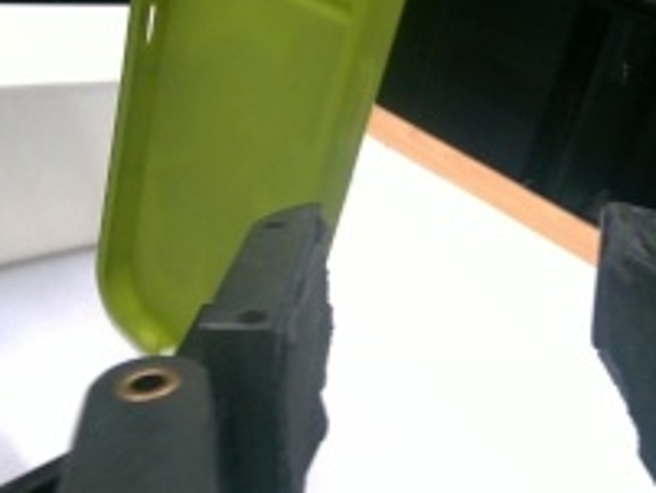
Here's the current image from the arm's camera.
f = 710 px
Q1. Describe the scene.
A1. Two dark gripper fingers reach in from the bottom and right of the view, above a bright white surface. A green, shallow, tray-like object with rounded corners is behind the left finger. An orange-brown edge strip and a dark area are at the upper right.

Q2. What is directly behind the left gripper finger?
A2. A green tray-like object

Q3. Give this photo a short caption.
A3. Gripper view of a green object on white

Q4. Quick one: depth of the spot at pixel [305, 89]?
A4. 6 in.

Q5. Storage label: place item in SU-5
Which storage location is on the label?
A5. SU-5

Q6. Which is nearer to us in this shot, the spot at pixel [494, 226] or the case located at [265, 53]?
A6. The case located at [265, 53].

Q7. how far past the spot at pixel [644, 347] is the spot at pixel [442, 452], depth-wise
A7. 8 in.

